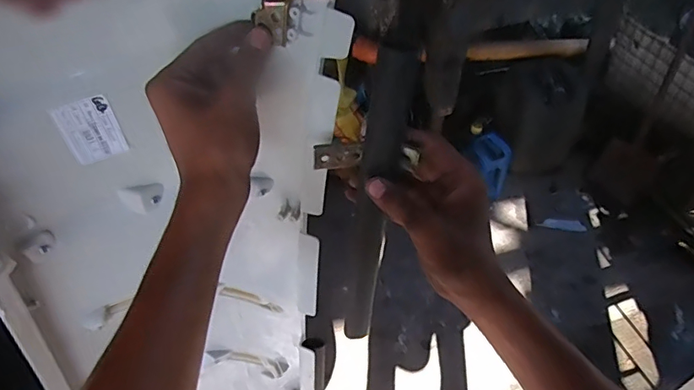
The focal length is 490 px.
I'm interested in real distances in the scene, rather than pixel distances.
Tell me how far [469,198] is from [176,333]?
0.219m

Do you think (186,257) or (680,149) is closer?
(186,257)

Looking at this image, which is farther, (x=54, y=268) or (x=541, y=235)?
(x=541, y=235)

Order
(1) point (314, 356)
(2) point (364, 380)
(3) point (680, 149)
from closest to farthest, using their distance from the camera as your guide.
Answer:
(1) point (314, 356)
(2) point (364, 380)
(3) point (680, 149)

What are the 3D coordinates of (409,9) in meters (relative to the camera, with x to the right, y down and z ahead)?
(0.231, -0.681, 1.785)

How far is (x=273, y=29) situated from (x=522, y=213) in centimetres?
176.3

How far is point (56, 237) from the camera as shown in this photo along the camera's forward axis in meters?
0.432

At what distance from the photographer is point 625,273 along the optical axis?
182.0 centimetres

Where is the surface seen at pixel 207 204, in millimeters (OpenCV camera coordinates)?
(-86, 6, 299)

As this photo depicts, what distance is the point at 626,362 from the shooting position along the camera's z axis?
5.117 feet

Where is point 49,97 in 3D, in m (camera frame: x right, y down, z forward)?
(-0.221, -0.073, 0.361)

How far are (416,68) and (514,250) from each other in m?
0.797

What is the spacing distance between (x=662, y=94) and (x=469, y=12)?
857 millimetres

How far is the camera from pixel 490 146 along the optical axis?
6.033 feet

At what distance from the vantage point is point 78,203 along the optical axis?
1.399ft

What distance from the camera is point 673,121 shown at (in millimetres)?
1793

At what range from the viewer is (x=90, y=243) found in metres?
0.459

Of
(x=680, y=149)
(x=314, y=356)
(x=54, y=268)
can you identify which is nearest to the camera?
(x=54, y=268)

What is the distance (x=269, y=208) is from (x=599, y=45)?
1.911 metres

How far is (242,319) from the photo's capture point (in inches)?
23.25

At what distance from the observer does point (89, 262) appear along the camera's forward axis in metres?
0.470

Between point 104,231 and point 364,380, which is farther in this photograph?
point 364,380

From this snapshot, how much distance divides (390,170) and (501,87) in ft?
5.956
